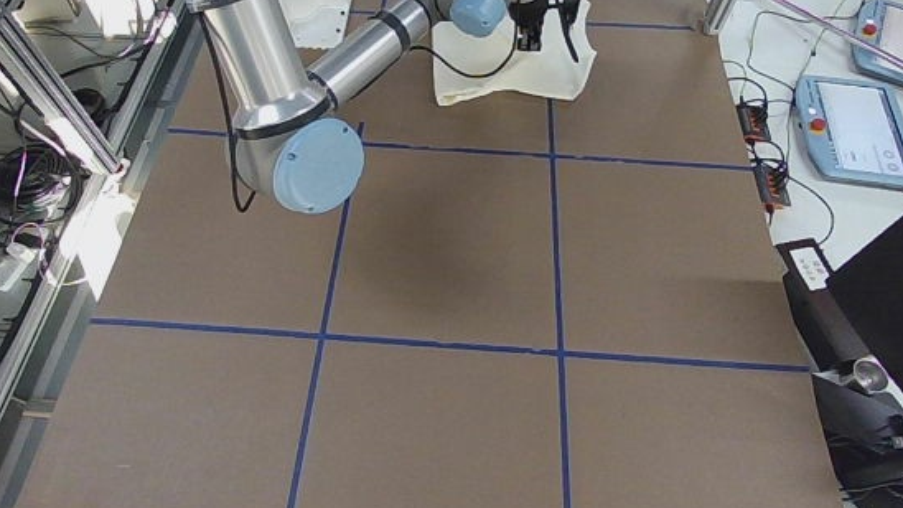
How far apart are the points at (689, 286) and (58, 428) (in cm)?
105.2
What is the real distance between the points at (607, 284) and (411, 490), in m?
0.47
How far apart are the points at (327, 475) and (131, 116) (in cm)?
174.6
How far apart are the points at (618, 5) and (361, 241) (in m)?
0.88
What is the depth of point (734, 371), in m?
0.99
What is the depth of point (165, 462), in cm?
91.0
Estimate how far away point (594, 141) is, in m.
1.26
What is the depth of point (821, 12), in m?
1.62
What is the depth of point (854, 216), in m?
1.27
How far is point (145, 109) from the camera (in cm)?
227.9
